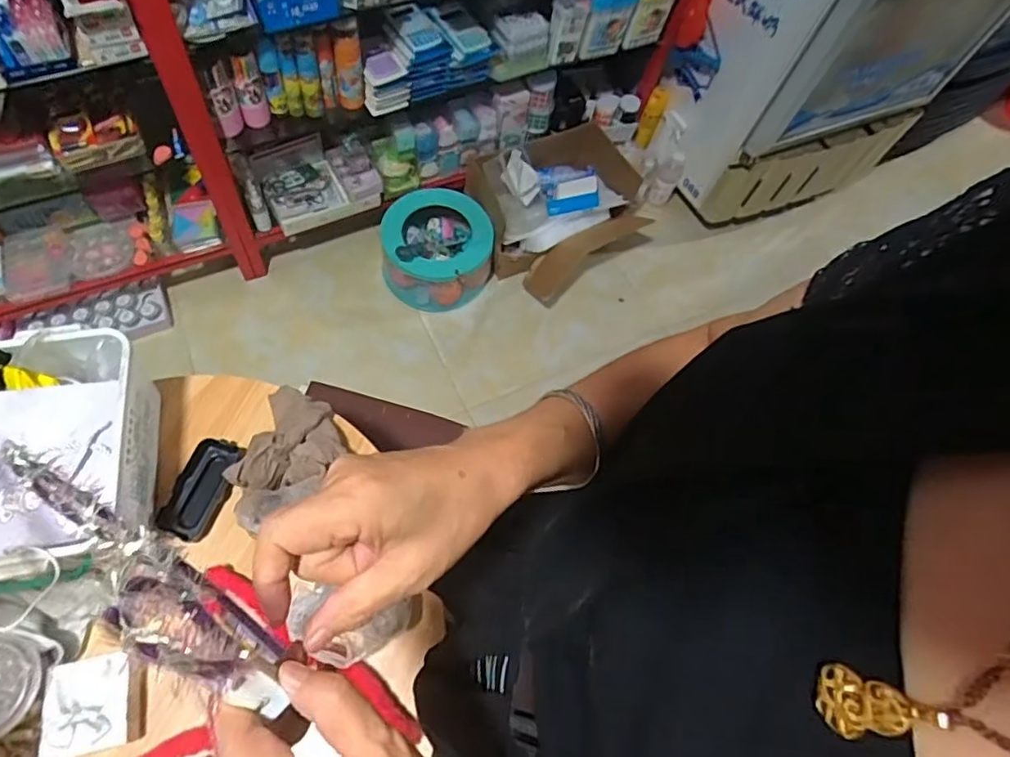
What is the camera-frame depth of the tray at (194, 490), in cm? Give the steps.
Opposite edges: (228, 440), (174, 536)
Actual size across the line of sight ≈ 12.3 cm
Size in the image = √((228 − 174)² + (536 − 440)²) = 110 px
Focal length ≈ 590 px
Distance from the camera = focal length × actual size ÷ size in the image = 590 × 12.3 ÷ 110 = 66.0 cm
